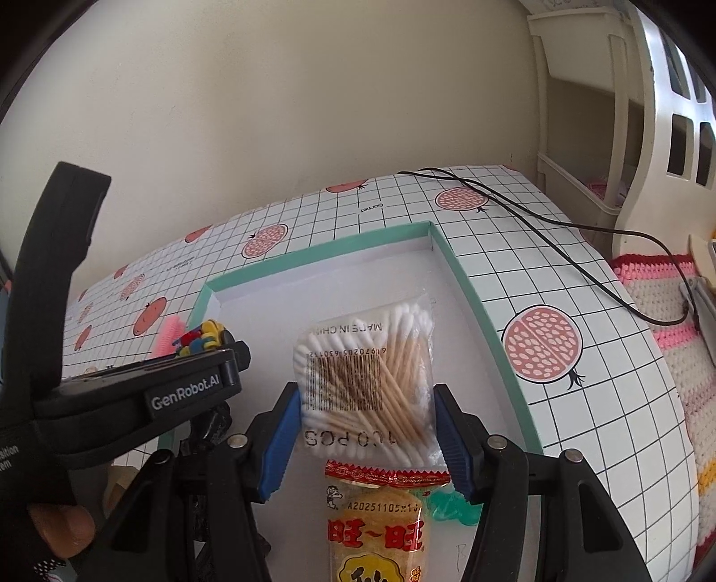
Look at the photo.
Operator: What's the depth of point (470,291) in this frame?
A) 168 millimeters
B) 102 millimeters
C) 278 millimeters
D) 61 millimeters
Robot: A
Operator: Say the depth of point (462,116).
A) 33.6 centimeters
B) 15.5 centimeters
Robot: A
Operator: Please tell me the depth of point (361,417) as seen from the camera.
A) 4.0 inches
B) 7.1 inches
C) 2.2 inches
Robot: A
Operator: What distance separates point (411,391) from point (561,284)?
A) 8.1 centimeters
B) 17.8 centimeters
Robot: B
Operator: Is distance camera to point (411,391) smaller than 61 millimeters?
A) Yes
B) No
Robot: B
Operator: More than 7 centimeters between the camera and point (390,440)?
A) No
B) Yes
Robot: B
